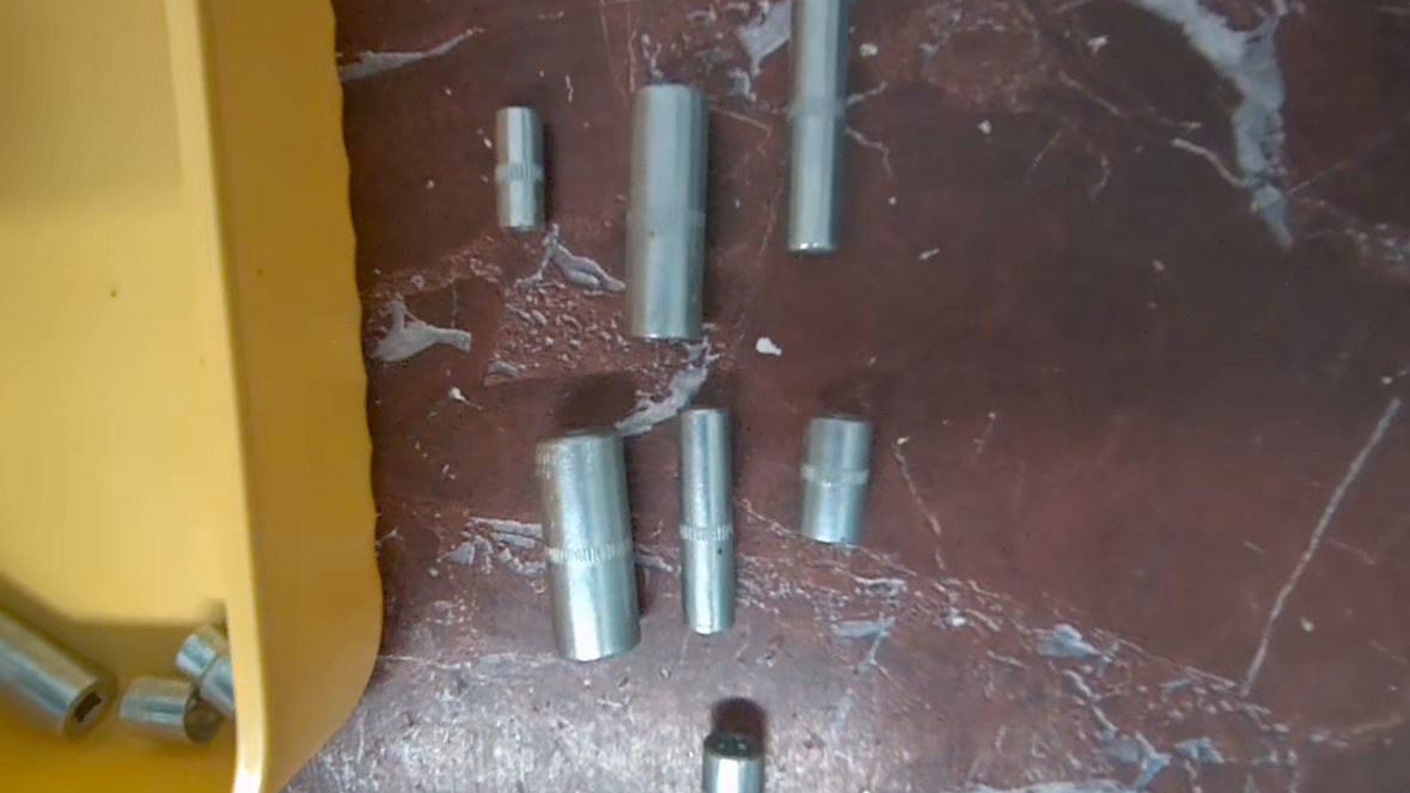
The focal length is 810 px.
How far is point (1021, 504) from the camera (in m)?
0.173
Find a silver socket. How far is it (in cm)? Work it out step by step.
Pixel: (583, 462)
Opposite edges: (576, 433), (600, 658)
Size in pixels = sqrt((600 - 576)**2 + (658 - 433)**2) = 226 px
Physical size ~ 4.7 cm
Depth = focal length * physical size / size in pixels = 810 * 4.7 / 226 = 16.8 cm
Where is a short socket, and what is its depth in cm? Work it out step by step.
Pixel: (837, 447)
Opposite edges: (826, 542), (842, 415)
Size in pixels = sqrt((842 - 826)**2 + (542 - 415)**2) = 128 px
Physical size ~ 2.5 cm
Depth = focal length * physical size / size in pixels = 810 * 2.5 / 128 = 15.8 cm
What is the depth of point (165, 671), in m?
0.221
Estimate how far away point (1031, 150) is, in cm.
16.5
